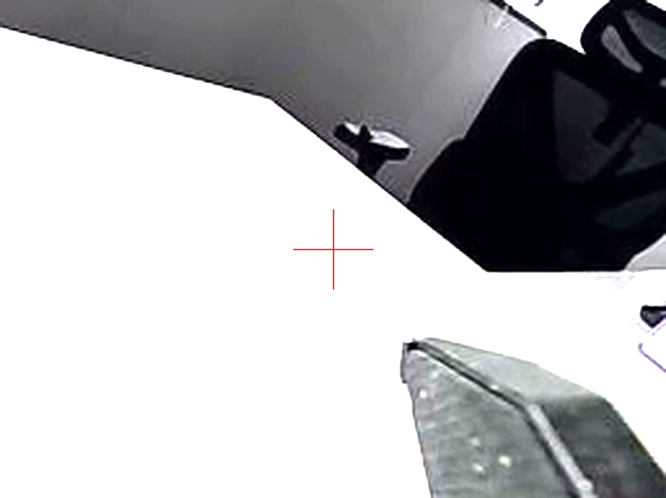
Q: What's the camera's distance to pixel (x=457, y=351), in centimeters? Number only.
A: 9.4
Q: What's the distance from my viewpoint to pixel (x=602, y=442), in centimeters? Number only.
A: 7.2
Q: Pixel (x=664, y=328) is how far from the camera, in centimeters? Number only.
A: 71.5
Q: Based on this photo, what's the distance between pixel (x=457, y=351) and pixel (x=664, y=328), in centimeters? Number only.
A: 67.3
